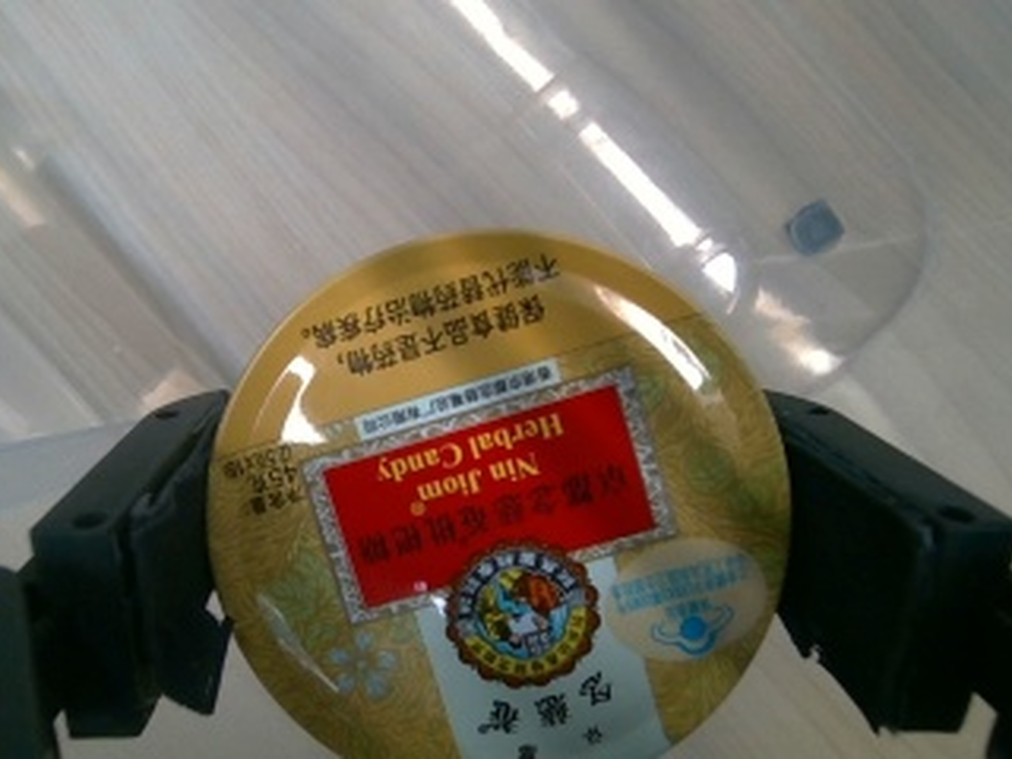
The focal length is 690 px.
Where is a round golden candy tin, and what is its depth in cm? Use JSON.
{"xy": [501, 472], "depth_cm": 7.5}
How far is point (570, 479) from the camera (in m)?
0.07
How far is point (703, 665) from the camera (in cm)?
7.6
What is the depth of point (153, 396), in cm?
15.6
